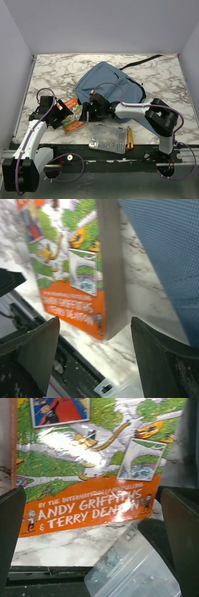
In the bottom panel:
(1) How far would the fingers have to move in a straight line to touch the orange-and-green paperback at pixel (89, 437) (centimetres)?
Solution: 4.3 centimetres
